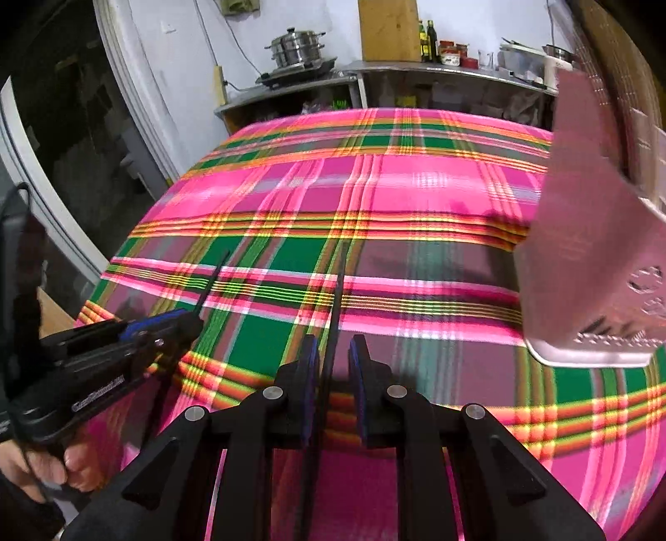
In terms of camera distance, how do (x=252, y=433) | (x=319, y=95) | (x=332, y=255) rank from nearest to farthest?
(x=252, y=433) < (x=332, y=255) < (x=319, y=95)

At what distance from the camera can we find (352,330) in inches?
5.80

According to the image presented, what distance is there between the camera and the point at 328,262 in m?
0.18

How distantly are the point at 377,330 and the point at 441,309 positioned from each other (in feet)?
0.13

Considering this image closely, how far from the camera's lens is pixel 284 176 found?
0.28 m

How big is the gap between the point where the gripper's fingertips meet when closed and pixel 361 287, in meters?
0.05

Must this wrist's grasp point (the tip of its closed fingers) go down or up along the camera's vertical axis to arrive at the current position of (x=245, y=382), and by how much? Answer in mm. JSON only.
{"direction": "down", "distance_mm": 25}

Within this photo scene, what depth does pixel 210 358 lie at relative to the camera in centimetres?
15.3

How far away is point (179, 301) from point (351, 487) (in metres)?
0.19

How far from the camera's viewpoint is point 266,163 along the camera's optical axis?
0.32 m

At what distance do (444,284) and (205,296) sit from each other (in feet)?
0.58

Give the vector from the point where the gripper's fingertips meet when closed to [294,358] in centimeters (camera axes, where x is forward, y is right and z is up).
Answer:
(1.4, -2.3, -1.0)

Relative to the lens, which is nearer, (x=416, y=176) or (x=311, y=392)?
(x=311, y=392)

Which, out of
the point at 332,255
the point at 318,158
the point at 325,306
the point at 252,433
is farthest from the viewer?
the point at 318,158

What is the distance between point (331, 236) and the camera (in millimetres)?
199

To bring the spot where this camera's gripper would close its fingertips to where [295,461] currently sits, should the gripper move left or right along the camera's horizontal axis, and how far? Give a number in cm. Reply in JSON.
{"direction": "left", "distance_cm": 2.0}

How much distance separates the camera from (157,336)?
13.1 cm

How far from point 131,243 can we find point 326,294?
1.017 ft

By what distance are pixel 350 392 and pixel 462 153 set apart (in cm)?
27.9

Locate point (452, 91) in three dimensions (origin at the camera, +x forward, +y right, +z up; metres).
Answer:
(0.965, 0.639, 0.996)

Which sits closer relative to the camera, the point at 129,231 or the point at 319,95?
the point at 319,95

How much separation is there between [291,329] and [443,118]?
0.41 meters

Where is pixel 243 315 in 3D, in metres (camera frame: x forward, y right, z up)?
(0.170, -0.061, -0.025)

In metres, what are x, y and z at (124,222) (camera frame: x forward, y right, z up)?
(2.021, -2.212, 0.618)

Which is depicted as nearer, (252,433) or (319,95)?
(252,433)

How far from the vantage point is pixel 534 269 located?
0.413 feet

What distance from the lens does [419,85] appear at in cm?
100.4
